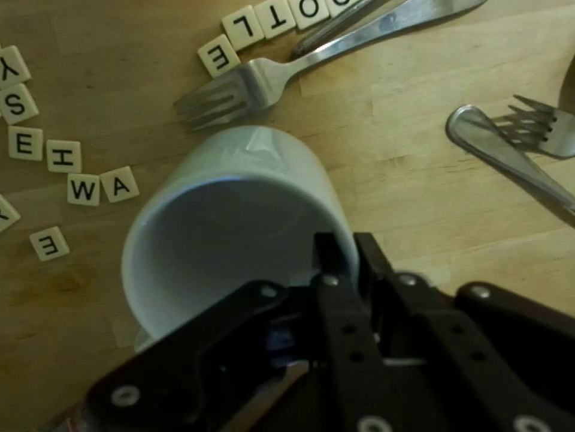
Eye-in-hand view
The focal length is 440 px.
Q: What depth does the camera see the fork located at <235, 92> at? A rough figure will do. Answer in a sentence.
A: Seen from the camera, the fork located at <235, 92> lies at a depth of 10 inches.
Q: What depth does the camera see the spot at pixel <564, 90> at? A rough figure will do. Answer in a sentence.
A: Seen from the camera, the spot at pixel <564, 90> lies at a depth of 11 inches.
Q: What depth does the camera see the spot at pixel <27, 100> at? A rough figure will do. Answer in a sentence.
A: Seen from the camera, the spot at pixel <27, 100> lies at a depth of 9 inches.
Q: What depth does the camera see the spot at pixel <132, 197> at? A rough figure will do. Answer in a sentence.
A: Seen from the camera, the spot at pixel <132, 197> lies at a depth of 10 inches.
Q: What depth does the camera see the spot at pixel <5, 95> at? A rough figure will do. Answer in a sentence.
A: Seen from the camera, the spot at pixel <5, 95> lies at a depth of 9 inches.
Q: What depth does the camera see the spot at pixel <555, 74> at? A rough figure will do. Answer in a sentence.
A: Seen from the camera, the spot at pixel <555, 74> lies at a depth of 11 inches.
